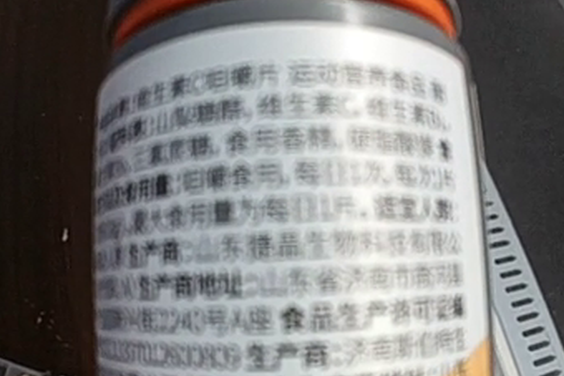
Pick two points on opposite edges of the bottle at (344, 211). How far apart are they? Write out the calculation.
Real span ≈ 4.3 cm
Opposite edges: (95, 219), (482, 208)
Apparent span = √((482 − 95)² + (219 − 208)²) = 387 px
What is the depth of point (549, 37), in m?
0.51
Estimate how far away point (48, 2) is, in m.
0.47
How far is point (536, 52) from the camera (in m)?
0.49
